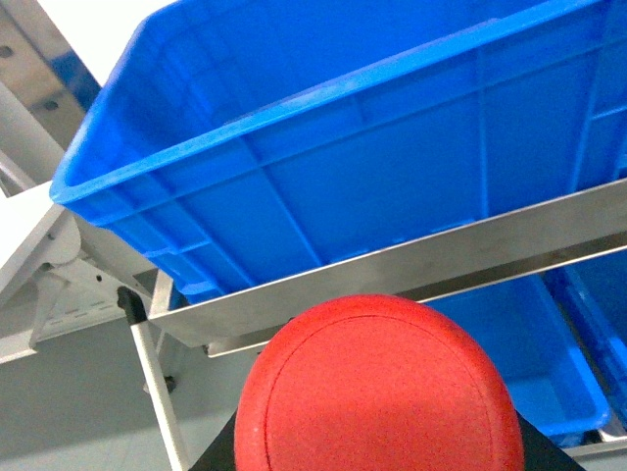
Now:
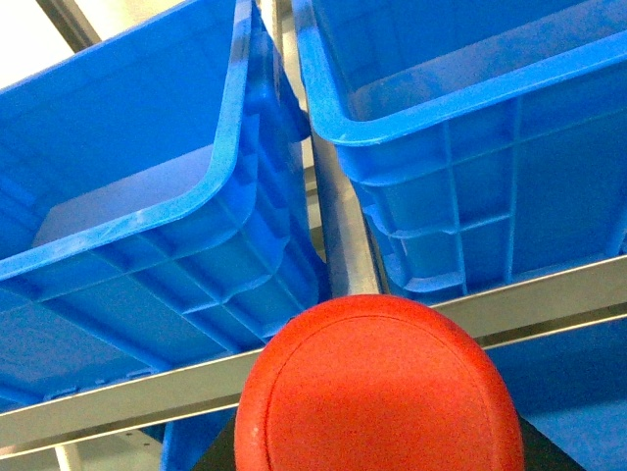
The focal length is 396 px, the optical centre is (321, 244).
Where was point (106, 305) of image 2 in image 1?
[527, 103]
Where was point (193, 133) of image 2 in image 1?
[390, 38]
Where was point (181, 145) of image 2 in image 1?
[374, 51]
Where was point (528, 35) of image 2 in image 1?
out of view
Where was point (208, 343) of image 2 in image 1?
[560, 176]
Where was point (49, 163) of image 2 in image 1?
[239, 68]
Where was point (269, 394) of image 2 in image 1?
moved
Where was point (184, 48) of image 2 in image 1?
out of view
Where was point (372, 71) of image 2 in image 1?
out of view
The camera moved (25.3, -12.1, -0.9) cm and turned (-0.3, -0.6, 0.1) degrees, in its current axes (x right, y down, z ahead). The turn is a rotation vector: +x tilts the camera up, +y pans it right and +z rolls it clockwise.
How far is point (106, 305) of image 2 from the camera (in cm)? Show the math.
Match in image 1: (527, 103)
Lens distortion: small
Without the rotation = (527, 103) rotated by (0.3, 0.6, -0.1) degrees = (532, 100)
Shift in x = 532 − 106 = 426 px
Pixels from centre = 532 − 321 = 211 px
Depth = (focal length × move right − pixels from centre × move ahead) / shift = (396 × 25.3 − 211 × (-0.9)) / 426 = (10018.8 − (-189.9)) / 426 = 10208.7 / 426 = 24.0 cm
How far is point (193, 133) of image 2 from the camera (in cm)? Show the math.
Match in image 1: (390, 38)
Lens distortion: small
Without the rotation = (390, 38) rotated by (0.3, 0.6, -0.1) degrees = (394, 35)
Shift in x = 394 − 193 = 201 px
Pixels from centre = 394 − 321 = 73 px
Depth = (focal length × move right − pixels from centre × move ahead) / shift = (396 × 25.3 − 73 × (-0.9)) / 201 = (10018.8 − (-65.7)) / 201 = 10084.5 / 201 = 50.2 cm
